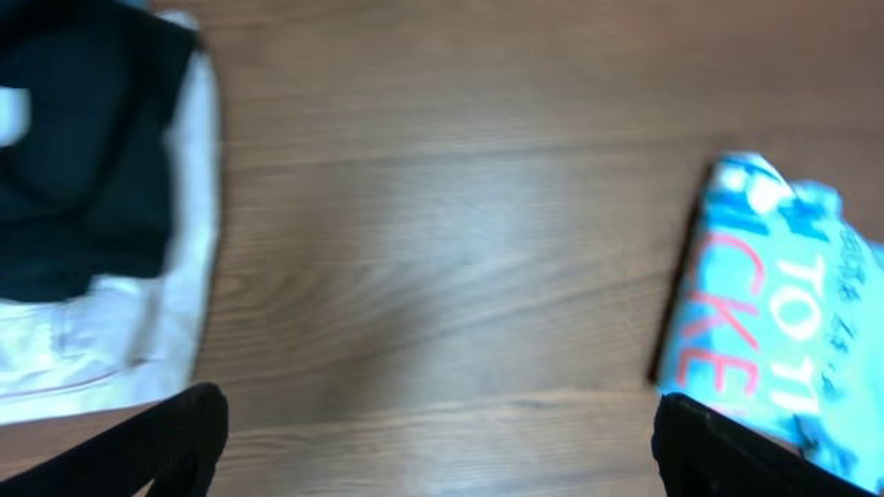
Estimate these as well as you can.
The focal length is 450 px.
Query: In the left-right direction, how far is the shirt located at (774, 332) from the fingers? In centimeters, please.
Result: right: 27.1 cm
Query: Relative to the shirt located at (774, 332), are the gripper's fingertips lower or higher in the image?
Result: lower
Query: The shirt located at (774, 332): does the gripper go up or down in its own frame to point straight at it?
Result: down
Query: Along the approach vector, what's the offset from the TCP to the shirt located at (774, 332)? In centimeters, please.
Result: 22.7 cm
